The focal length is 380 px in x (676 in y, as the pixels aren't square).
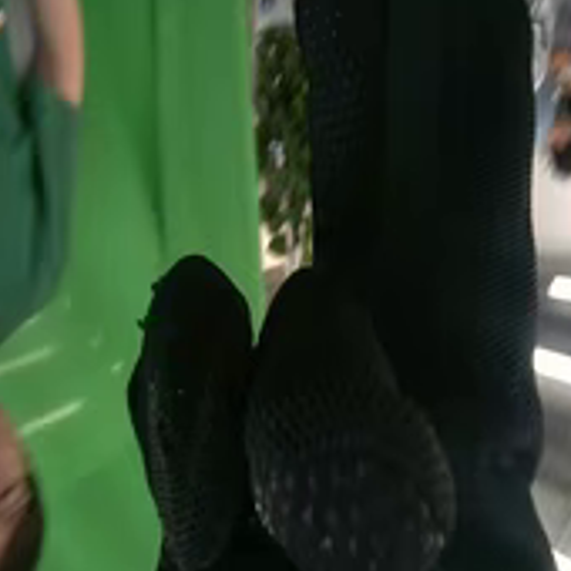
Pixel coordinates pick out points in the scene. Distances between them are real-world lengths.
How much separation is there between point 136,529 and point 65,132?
0.65 metres

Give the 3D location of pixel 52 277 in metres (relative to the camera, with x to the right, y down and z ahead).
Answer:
(-0.474, -0.009, 0.811)

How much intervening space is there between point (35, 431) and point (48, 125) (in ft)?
1.40

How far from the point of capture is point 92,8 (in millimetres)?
982

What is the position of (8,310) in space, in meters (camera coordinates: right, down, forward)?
(-0.508, 0.027, 0.737)

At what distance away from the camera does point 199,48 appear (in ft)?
3.58

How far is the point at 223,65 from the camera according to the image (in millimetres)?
1108

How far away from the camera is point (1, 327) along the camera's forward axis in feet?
2.42

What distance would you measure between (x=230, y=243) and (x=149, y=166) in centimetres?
24.9

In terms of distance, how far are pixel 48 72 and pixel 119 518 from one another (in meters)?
0.67

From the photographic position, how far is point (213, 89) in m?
1.11

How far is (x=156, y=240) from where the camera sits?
1114mm

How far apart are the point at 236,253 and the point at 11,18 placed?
0.59m

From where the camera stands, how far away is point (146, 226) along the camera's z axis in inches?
43.00

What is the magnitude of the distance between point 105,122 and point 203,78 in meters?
0.26

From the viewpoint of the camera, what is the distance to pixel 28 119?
0.76 meters

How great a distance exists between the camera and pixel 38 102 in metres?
0.76

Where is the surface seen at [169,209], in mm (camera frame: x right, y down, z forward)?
(-330, -121, 1123)
